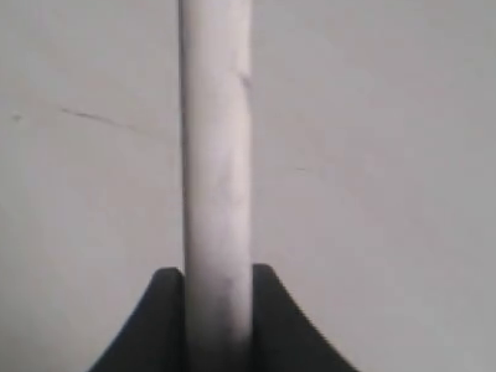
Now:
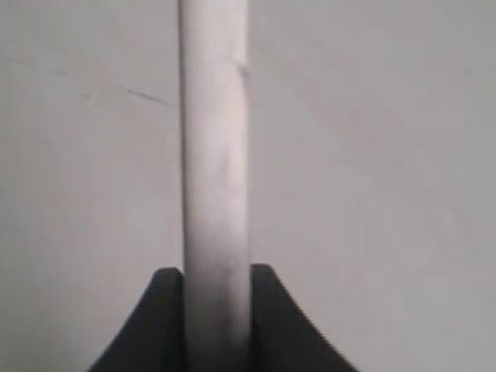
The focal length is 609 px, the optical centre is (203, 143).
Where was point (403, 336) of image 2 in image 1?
[388, 346]
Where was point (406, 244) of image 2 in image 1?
[376, 250]
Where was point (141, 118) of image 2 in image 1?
[83, 139]
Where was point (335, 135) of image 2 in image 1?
[290, 143]
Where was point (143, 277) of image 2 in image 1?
[107, 317]
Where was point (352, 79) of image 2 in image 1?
[298, 84]
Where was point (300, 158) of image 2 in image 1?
[258, 169]
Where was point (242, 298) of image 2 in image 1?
moved
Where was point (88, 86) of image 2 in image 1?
[18, 107]
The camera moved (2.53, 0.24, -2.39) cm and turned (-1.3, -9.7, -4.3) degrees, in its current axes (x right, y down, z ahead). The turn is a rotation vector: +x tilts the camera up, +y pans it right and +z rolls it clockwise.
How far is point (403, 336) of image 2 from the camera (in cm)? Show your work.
Same point in image 1: (388, 346)
Lens distortion: small
Corrected for the turn = (388, 346) rotated by (1.3, 9.7, 4.3) degrees = (489, 362)
Parallax in x = 489 - 403 = 86 px
Pixels from centre = 489 - 203 = 286 px
Depth = (focal length · move right - pixels from centre · move ahead) / parallax = (609 · 2.53 - 286 · (-2.39)) / 86 = (1540.77 - (-683.54)) / 86 = 2224.31 / 86 = 25.9 cm
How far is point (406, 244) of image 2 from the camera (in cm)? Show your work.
Same point in image 1: (376, 250)
Lens distortion: small
Corrected for the turn = (376, 250) rotated by (1.3, 9.7, 4.3) degrees = (484, 260)
Parallax in x = 484 - 406 = 78 px
Pixels from centre = 484 - 203 = 281 px
Depth = (focal length · move right - pixels from centre · move ahead) / parallax = (609 · 2.53 - 281 · (-2.39)) / 78 = (1540.77 - (-671.59)) / 78 = 2212.36 / 78 = 28.4 cm
